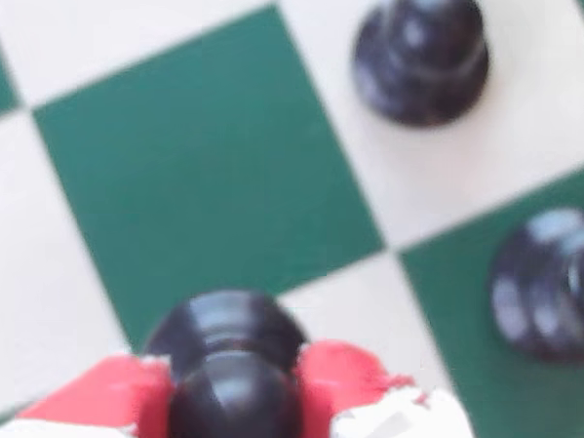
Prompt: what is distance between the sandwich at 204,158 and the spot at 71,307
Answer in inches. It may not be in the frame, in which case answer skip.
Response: skip

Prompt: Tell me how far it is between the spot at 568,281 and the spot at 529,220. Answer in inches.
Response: Roughly 1.1 inches.

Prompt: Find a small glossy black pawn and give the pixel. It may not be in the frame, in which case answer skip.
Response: 231,400

